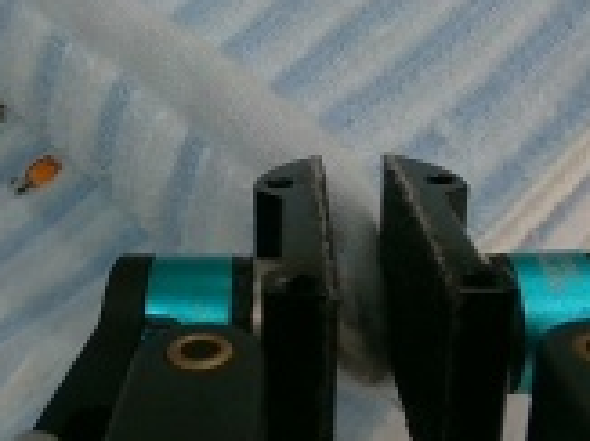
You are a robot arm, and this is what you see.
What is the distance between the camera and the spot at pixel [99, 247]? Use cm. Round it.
16 centimeters
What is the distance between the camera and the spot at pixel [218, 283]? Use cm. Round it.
8 centimeters
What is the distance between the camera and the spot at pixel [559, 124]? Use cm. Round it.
17 centimeters
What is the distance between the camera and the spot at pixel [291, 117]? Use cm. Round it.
13 centimeters
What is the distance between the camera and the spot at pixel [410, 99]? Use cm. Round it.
18 centimeters
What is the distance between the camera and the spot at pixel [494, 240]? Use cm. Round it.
15 centimeters
